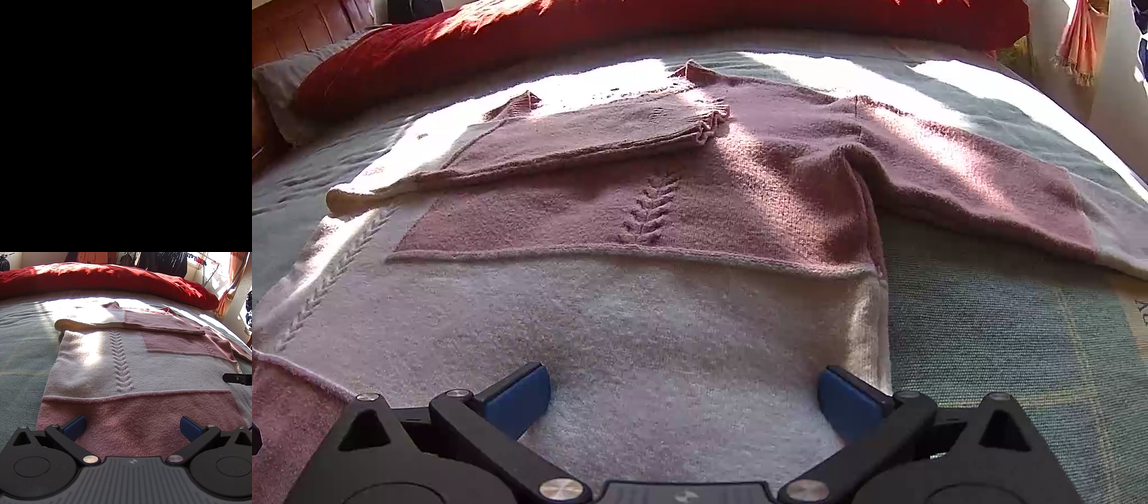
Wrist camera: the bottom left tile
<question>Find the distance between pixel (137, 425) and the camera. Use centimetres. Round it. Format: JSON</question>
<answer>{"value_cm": 15}</answer>
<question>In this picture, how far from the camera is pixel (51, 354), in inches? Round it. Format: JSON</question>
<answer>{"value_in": 8}</answer>
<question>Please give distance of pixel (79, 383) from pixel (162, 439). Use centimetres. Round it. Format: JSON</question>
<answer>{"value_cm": 12}</answer>
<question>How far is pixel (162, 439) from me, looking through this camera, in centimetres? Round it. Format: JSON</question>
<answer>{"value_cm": 14}</answer>
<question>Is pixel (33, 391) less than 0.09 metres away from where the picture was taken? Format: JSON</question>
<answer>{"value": false}</answer>
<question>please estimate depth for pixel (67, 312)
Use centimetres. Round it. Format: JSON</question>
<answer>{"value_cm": 31}</answer>
